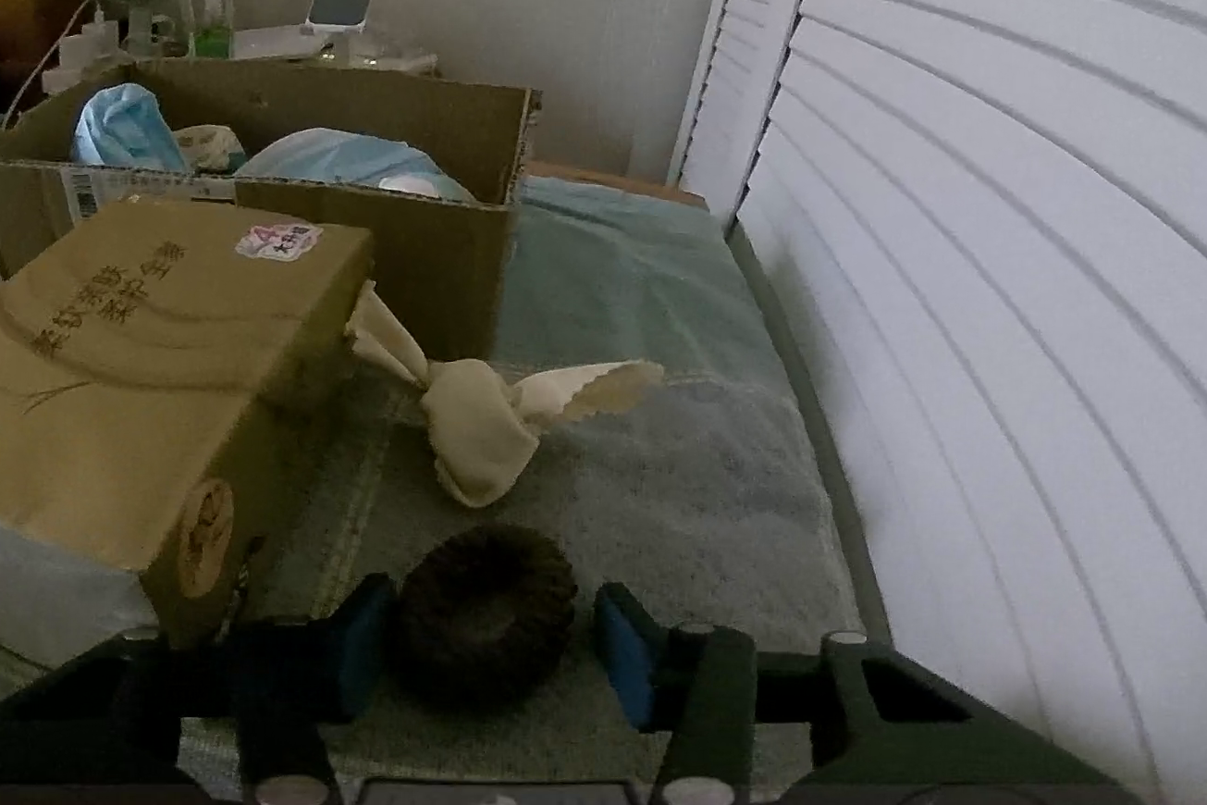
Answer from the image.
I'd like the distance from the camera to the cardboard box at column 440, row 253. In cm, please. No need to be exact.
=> Its depth is about 21 cm.
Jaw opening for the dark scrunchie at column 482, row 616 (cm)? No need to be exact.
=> Close to 4 cm.
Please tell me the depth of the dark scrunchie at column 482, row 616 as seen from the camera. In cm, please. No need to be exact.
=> Estimated at 15 cm.
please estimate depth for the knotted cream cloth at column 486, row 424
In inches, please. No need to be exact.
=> Depth: 7 in.
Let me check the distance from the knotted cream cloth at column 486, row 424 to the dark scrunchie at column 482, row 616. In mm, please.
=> Best guess: 53 mm.
